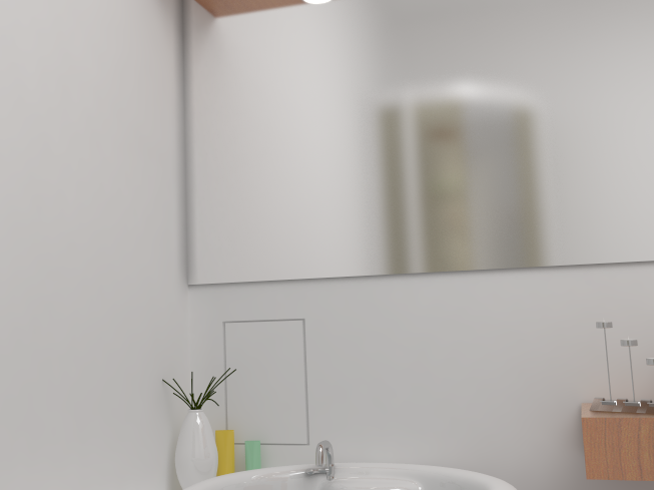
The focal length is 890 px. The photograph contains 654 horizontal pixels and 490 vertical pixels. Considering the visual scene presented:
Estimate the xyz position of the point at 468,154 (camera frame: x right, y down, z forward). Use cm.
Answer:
(37, -24, 234)

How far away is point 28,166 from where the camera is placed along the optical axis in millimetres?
1789

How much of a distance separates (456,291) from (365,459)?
0.50 metres

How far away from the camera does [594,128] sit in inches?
89.1

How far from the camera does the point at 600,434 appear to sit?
187 cm

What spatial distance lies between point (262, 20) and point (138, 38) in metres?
0.40

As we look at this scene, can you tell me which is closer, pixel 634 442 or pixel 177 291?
pixel 634 442

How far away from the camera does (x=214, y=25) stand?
2.57 meters

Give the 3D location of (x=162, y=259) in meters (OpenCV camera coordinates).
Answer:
(-0.44, 0.04, 2.38)

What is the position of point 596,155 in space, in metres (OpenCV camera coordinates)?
(0.67, -0.22, 2.26)

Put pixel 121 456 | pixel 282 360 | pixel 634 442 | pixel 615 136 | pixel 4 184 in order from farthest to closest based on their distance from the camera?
pixel 282 360, pixel 615 136, pixel 121 456, pixel 634 442, pixel 4 184

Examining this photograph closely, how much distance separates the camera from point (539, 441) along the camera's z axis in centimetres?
225

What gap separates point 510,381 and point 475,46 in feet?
2.85

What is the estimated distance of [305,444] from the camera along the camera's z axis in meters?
2.42

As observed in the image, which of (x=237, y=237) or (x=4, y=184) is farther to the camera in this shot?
(x=237, y=237)

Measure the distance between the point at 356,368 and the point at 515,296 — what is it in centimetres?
45

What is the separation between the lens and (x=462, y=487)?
207 cm

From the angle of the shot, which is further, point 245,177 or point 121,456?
point 245,177

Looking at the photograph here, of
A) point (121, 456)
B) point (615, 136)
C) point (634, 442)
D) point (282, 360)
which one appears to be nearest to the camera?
point (634, 442)

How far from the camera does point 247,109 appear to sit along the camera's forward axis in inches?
99.2

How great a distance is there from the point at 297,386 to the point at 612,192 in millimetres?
949

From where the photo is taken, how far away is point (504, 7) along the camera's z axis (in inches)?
92.5

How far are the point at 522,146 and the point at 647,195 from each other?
319 mm
